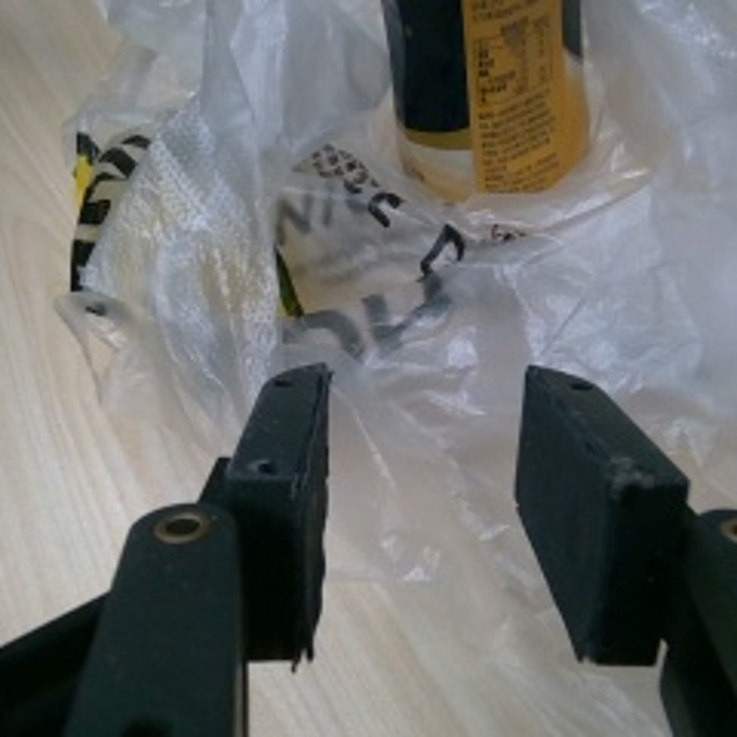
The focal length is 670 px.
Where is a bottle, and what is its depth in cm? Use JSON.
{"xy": [486, 72], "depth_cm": 17.6}
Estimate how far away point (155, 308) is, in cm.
12.4
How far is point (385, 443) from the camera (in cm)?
16.8
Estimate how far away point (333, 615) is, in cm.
15.9
